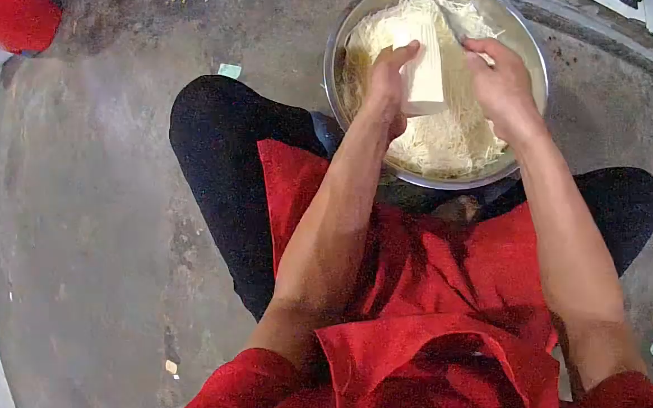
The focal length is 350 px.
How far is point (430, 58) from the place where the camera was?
413mm

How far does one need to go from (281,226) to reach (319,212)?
0.055 m

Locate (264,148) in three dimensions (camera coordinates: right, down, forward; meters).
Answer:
(-0.077, -0.068, 0.419)

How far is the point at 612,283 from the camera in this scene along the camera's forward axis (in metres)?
0.270

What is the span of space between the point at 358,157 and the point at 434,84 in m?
0.139

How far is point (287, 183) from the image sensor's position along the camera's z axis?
420 mm

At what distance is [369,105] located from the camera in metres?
0.405

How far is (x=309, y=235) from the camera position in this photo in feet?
1.295

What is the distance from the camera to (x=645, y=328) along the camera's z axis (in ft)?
2.589

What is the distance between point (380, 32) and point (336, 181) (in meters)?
0.300

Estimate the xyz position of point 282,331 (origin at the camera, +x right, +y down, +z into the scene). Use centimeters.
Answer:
(-4.4, 11.9, 30.7)

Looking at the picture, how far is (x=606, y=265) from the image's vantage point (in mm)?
280

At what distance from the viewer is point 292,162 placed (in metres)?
0.441

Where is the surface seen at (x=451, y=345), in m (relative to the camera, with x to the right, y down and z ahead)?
(0.087, 0.103, 0.221)

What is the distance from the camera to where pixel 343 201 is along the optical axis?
40.1 centimetres
